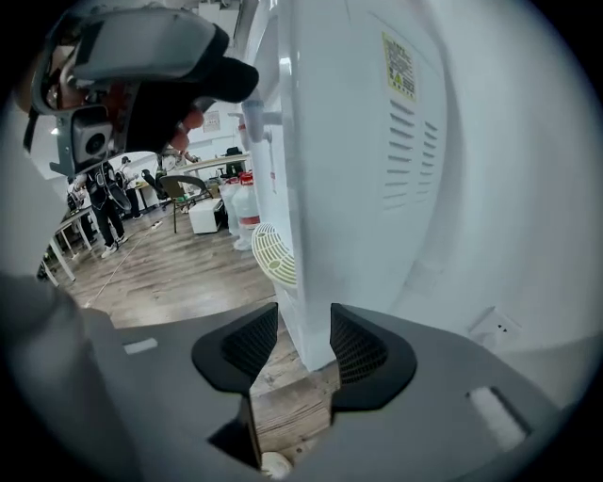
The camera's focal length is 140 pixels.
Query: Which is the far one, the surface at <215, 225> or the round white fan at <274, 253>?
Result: The surface at <215, 225>.
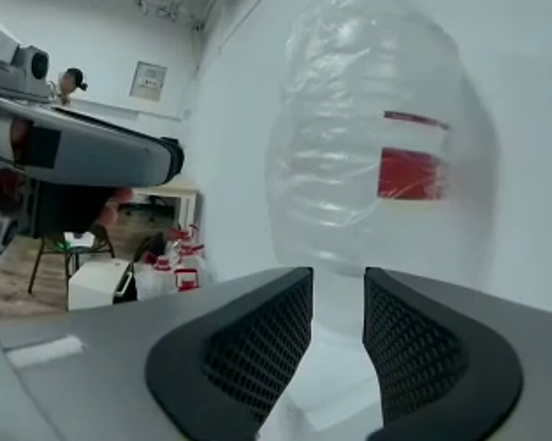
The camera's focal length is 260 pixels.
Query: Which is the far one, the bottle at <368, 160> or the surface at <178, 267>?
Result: The surface at <178, 267>.
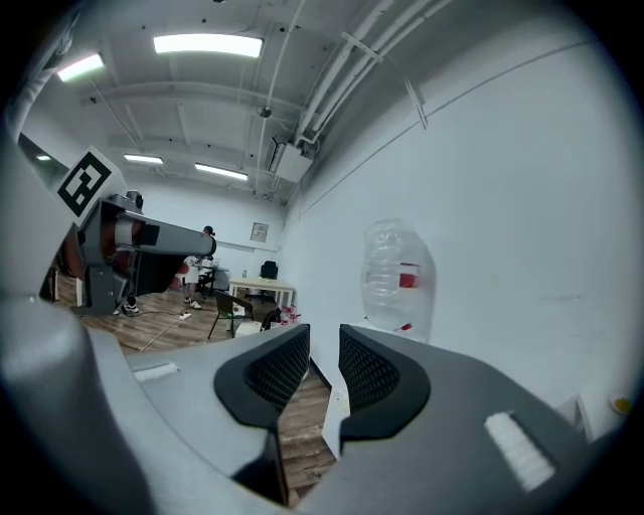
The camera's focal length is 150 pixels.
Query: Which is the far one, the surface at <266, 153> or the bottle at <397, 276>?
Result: The surface at <266, 153>.
